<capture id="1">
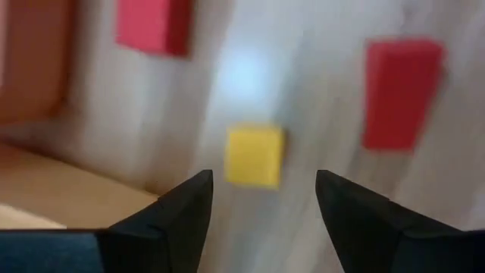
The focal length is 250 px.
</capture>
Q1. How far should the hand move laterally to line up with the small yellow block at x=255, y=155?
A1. Left 0.5 cm.

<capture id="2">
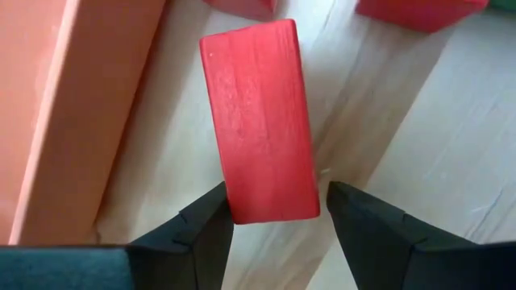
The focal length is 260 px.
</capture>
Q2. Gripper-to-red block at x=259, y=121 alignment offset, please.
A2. Left 1.0 cm; up 3.6 cm.

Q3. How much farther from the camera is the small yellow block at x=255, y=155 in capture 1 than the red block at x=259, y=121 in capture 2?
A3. 4.8 cm.

